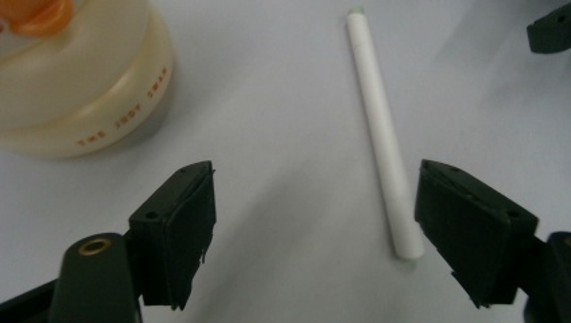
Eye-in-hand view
**Question:** When you look at this photo, can you tell me which of the two, the spot at pixel (323, 100) or the spot at pixel (105, 229), is positioned farther away from the camera that took it?
**Answer:** The spot at pixel (323, 100)

**Question:** What's the camera's distance to the spot at pixel (427, 246)?
**Answer:** ~5.6 inches

**Question:** Distance between the spot at pixel (427, 246) and the spot at pixel (315, 115) please
**Answer:** ~3.5 inches

